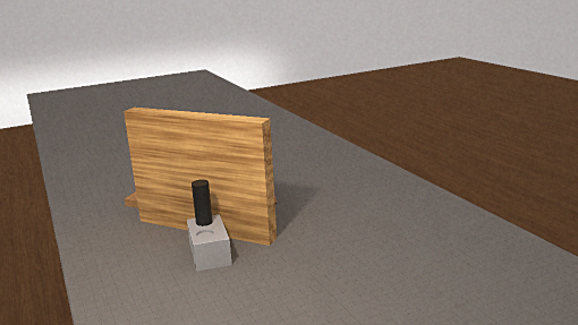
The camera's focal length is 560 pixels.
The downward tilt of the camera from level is 21°.
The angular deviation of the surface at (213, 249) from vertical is 0°.
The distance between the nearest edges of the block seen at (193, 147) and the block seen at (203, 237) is 0.2 in.
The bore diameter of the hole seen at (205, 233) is 0.8 in.
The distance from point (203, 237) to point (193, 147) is 4.5 in.
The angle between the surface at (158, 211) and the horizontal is 90°.
